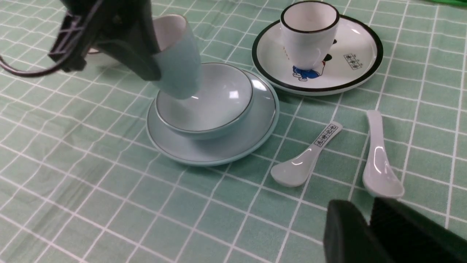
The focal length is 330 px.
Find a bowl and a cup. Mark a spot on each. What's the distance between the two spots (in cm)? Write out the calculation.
Bowl: at (205, 116), depth ~ 43.1 cm
Cup: at (310, 16), depth ~ 46.7 cm
Gap in the image plane ~ 20.2 cm
Depth gap = 46.7 - 43.1 = 3.6 cm
Distance = sqrt(gap in the image plane**2 + depth gap**2) = sqrt(20.2**2 + 3.6**2) = 20.5 cm
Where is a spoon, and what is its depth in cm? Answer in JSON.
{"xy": [290, 172], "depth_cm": 37.8}
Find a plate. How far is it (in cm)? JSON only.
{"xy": [351, 63], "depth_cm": 49.5}
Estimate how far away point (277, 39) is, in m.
0.543
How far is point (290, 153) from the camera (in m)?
0.414
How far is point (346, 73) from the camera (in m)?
0.482
